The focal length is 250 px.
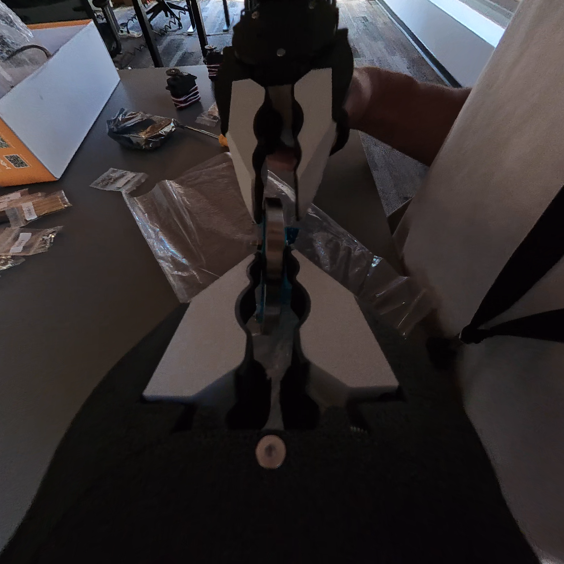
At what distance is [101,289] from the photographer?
0.744ft

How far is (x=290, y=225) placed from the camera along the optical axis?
263mm

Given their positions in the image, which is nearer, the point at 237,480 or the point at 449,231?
the point at 237,480

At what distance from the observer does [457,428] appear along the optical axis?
59 millimetres

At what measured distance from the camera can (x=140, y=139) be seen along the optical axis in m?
0.33

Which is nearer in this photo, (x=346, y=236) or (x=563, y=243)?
(x=563, y=243)

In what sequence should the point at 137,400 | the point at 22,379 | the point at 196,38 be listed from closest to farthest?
the point at 137,400, the point at 22,379, the point at 196,38

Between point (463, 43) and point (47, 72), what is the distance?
2.81m

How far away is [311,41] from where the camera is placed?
0.16 m

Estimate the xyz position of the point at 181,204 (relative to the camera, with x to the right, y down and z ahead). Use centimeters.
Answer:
(-11.6, -9.0, 28.4)

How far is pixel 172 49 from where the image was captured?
8.964 feet

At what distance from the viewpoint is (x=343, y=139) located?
202 mm

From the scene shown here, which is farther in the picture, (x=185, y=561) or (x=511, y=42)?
(x=511, y=42)

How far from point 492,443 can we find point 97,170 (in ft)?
1.56

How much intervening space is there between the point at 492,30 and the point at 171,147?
2578 mm

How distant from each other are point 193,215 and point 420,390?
267 millimetres

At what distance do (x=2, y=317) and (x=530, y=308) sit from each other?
38.2 centimetres

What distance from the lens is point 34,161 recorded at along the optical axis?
0.28 m

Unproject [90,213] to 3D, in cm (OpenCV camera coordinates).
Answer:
(-22.1, -7.9, 28.1)

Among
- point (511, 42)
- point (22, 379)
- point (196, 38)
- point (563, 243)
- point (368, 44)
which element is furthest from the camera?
point (196, 38)

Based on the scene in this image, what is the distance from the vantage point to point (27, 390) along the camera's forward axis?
0.18 metres

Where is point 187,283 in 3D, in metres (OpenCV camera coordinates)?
(-0.087, 0.001, 0.228)

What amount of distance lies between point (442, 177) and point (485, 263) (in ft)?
0.29
